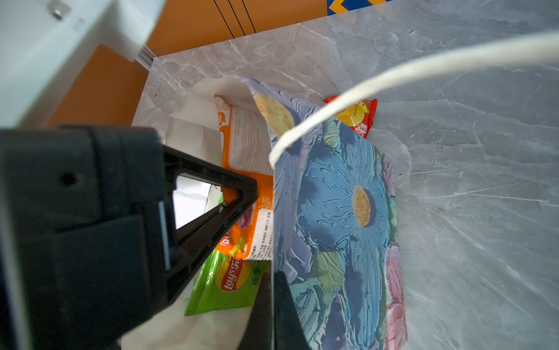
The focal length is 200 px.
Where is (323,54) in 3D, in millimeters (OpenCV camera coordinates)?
(115, -248, 452)

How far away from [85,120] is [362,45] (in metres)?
0.729

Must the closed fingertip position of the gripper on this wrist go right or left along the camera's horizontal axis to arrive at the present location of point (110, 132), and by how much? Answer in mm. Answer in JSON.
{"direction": "left", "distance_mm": 41}

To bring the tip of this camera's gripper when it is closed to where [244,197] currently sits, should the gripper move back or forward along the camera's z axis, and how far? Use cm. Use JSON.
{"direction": "forward", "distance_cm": 3.4}

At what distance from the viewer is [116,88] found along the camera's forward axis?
23.89 inches

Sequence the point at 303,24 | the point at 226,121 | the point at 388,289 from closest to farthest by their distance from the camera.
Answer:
the point at 226,121
the point at 388,289
the point at 303,24

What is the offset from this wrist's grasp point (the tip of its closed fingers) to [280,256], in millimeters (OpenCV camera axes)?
(5, -12, -2)

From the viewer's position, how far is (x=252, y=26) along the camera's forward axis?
1.825 feet

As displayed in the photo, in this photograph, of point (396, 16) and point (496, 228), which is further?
point (396, 16)

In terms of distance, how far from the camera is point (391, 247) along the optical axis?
219 millimetres

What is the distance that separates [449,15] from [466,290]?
1.492ft

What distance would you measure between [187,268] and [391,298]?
0.662 feet

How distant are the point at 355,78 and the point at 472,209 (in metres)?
0.287

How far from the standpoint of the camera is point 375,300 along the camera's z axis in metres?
0.164

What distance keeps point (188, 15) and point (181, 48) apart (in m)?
0.126

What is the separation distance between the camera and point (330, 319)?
11.9 centimetres

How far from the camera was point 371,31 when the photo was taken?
0.429 meters

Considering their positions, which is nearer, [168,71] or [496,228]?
[496,228]

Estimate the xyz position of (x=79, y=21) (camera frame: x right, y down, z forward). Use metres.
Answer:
(-0.067, -0.048, 0.068)

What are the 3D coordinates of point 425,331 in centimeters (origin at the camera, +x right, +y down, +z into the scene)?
(20.4, 20.3, 26.3)

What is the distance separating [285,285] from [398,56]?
1.540 feet

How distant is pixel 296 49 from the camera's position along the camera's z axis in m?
0.483

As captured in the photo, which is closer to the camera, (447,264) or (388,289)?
(388,289)

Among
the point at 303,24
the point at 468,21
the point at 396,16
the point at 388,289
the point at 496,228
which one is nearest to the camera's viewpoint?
the point at 388,289

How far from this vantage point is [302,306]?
0.339ft

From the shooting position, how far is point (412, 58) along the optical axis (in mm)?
380

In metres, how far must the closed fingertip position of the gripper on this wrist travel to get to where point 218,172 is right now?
0.059
